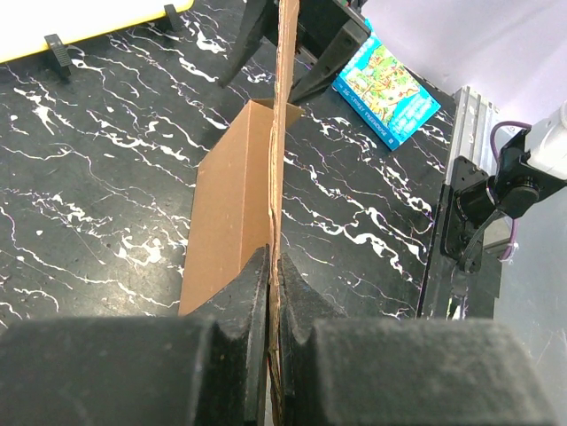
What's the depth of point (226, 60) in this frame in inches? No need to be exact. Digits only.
19
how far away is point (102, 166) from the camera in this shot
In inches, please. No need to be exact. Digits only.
14
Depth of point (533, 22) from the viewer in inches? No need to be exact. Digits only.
22
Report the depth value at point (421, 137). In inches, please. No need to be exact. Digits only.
23
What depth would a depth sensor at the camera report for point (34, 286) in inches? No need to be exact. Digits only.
12
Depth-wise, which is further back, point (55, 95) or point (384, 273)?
point (384, 273)
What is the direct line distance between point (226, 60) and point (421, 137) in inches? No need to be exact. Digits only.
13
